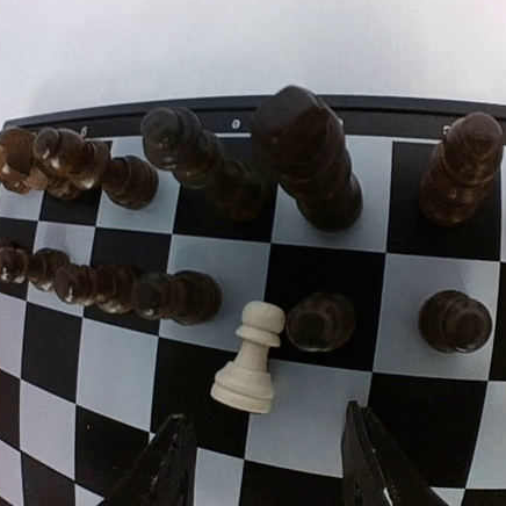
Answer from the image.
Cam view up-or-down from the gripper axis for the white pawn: up
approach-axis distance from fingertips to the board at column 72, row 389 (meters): 0.023
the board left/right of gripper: left
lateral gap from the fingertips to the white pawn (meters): left: 0.006
